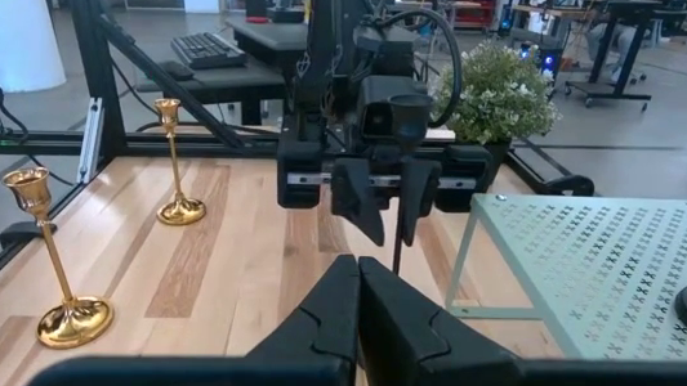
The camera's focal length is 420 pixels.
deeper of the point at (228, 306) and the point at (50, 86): The point at (50, 86)
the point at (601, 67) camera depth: 4.15 m
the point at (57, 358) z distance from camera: 0.34 m
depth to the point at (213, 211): 0.58 m
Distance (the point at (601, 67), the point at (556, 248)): 4.64 m
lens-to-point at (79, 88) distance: 3.54 m
